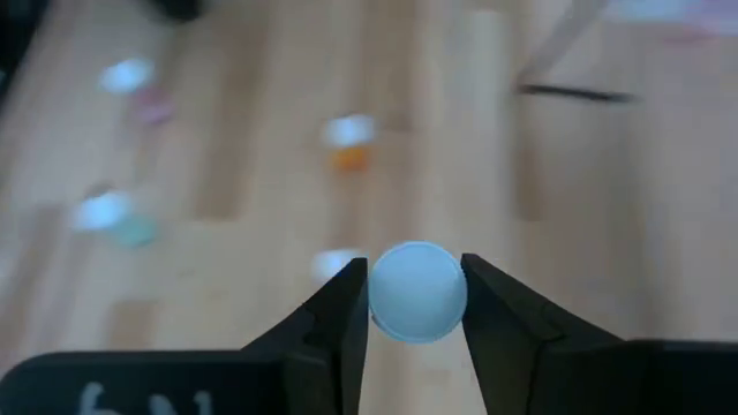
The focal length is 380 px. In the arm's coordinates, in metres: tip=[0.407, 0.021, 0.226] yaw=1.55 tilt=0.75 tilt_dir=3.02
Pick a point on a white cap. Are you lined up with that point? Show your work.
White cap: pixel (416, 276)
Where the gripper would land if lowered straight down: (411, 273)
Offset right in the picture ≈ -0.002 m
Offset up in the picture ≈ -0.004 m
Picture right, in the arm's axes = (cos(yaw), sin(yaw)) = (cos(1.55), sin(1.55)) = (0.021, 1.000)
Picture up, in the arm's axes = (-sin(yaw), cos(yaw)) = (-1.000, 0.021)
Move = offset right * picture right + offset up * picture up = -0.002 * (0.021, 1.000) + (-0.004) * (-1.000, 0.021) = (0.004, -0.002) m
Target = tip + move = (0.407, 0.021) + (0.004, -0.002) = (0.411, 0.019) m
Length of the move = sqrt(0.004^2 + (-0.002)^2) = 0.004 m
Lined up (within 0.02 m)? 0.004 < 0.02, so yes
